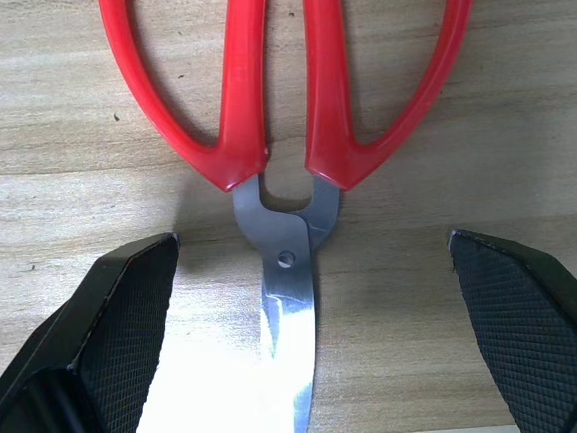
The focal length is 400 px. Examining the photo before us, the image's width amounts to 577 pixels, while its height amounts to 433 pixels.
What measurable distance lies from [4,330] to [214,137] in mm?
85

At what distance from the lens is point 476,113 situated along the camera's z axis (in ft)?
0.34

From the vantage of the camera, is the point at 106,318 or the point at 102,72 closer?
the point at 106,318

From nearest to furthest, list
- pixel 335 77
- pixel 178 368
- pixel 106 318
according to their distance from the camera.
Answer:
pixel 106 318 → pixel 335 77 → pixel 178 368

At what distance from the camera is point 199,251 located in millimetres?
108

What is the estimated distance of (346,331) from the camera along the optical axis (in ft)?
0.36

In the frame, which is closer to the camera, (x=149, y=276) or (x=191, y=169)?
(x=149, y=276)

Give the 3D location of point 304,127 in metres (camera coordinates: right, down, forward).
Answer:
(0.004, -0.023, 0.100)

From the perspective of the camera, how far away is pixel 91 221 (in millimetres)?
106

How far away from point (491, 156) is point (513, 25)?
33 mm

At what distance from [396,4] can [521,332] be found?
79mm

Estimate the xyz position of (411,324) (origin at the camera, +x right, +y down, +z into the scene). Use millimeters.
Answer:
(34, 30, 111)

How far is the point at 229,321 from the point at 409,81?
8.0 centimetres

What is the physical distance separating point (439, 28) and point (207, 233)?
0.08 m

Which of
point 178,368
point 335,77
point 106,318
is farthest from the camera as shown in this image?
point 178,368

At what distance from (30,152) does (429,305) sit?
0.12m

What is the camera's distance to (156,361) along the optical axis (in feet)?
0.27

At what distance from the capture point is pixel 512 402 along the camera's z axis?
77 millimetres

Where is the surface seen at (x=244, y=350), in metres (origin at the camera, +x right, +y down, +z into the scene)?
(-0.013, 0.039, 0.114)

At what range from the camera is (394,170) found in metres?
0.10

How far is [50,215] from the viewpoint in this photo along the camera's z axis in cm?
10.6

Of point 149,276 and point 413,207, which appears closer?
point 149,276

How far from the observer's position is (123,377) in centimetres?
6.9
